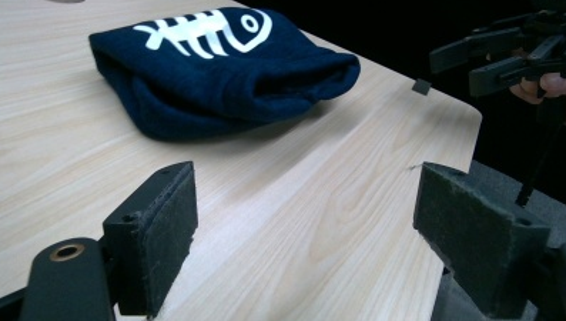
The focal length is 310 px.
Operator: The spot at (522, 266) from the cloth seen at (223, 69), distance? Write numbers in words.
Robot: Eight inches.
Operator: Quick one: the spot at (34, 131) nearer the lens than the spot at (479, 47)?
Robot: Yes.
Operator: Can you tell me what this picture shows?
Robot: A dark navy piece of fabric with a white fish-skeleton print lies on a light wood-grain table, with dark gripper jaws in the foreground and another gripper-like device at the upper right.
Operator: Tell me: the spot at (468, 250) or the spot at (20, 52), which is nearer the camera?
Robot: The spot at (468, 250).
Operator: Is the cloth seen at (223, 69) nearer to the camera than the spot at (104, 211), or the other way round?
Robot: The spot at (104, 211).
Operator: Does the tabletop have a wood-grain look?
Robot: Yes, it does.
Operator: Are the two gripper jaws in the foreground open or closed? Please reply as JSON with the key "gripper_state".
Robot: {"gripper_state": "open"}
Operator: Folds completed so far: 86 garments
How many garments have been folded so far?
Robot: So far, 86 garments have been folded.
